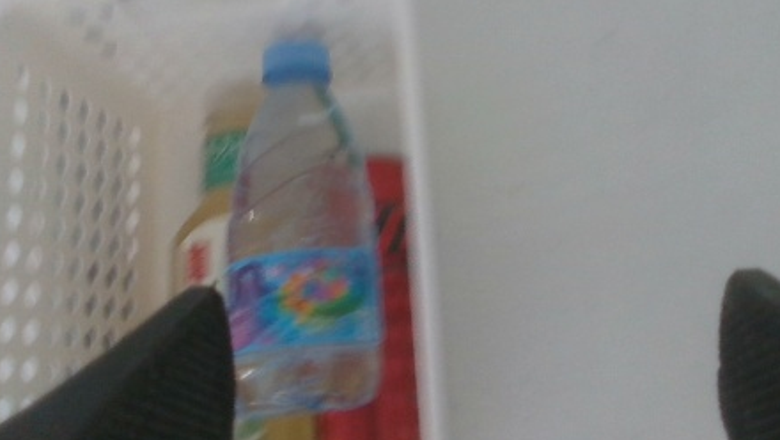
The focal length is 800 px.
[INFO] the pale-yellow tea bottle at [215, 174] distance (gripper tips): 32.6 centimetres
